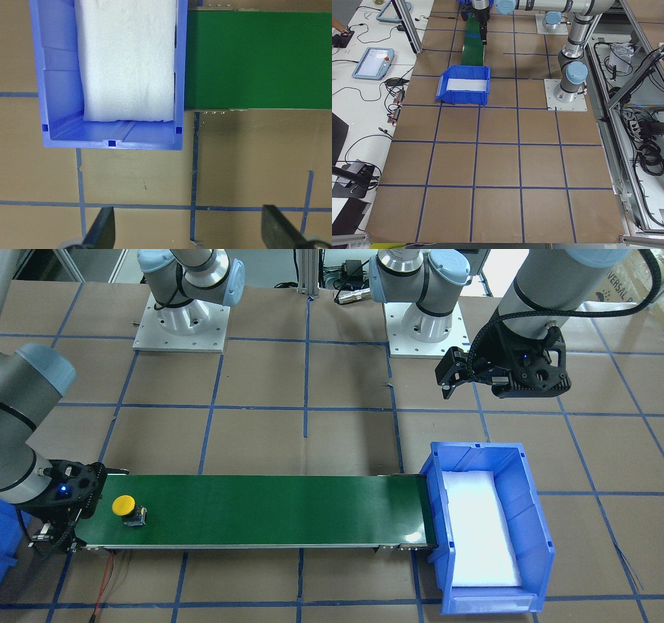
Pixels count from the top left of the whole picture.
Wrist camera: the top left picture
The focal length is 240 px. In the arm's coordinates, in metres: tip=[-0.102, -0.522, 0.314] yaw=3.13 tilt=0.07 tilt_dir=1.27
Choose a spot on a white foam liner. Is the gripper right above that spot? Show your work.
White foam liner: at (127, 57)
Where the gripper would land: (179, 142)
Gap right in the picture ≈ -0.086 m
Gap up in the picture ≈ 0.128 m
Picture right, in the arm's axes = (cos(yaw), sin(yaw)) = (cos(3.13), sin(3.13)) = (-1.000, 0.012)
Picture up, in the arm's axes = (-sin(yaw), cos(yaw)) = (-0.012, -1.000)
Move = gap right · picture right + gap up · picture up = -0.086 · (-1.000, 0.012) + 0.128 · (-0.012, -1.000) = (0.084, -0.129) m
New position = tip + move = (-0.102, -0.522) + (0.084, -0.129) = (-0.018, -0.651) m
Distance to move = √(0.084² + (-0.129)²) = 0.154 m
Lined up (within 0.02 m)? 0.154 ≥ 0.02, so no
